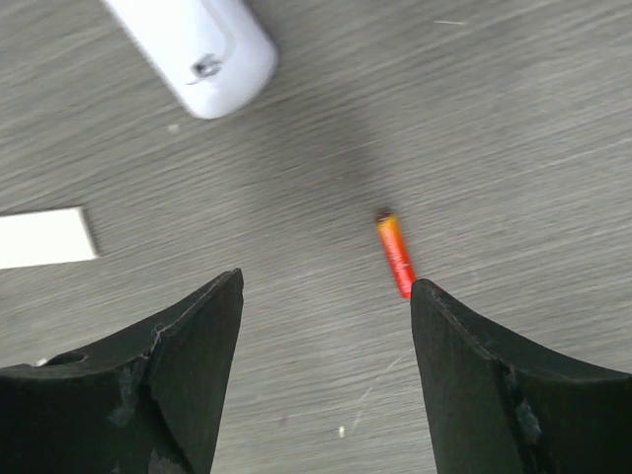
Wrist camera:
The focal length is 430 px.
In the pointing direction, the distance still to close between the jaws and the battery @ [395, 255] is 42 millimetres.
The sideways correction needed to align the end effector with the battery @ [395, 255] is 33 millimetres right.
